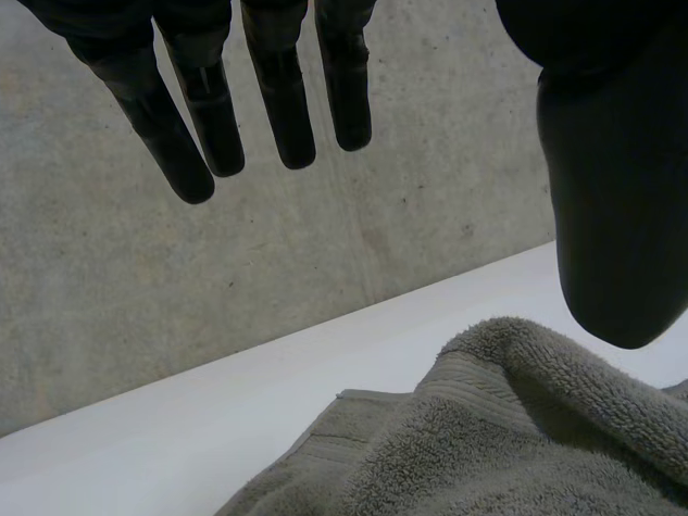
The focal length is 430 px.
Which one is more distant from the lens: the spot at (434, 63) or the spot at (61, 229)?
spot at (434, 63)

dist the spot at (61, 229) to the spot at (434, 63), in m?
0.621

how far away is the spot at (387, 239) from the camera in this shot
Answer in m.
0.711

